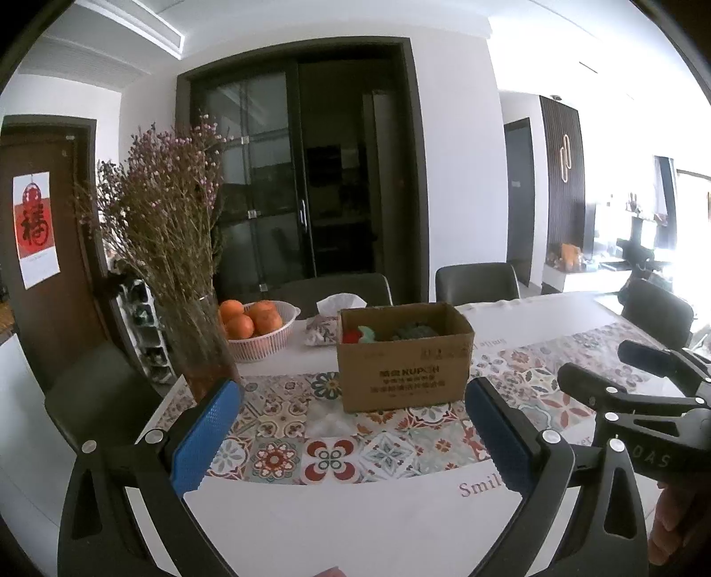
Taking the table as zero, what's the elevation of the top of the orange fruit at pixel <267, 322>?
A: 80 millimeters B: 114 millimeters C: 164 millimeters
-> B
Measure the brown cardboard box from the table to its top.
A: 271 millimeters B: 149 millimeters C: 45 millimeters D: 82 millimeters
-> B
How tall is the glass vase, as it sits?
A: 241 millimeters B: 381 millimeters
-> A
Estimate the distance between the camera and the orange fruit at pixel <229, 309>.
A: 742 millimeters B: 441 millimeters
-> A
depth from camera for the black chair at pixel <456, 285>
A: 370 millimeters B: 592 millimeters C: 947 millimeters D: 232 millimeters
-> C
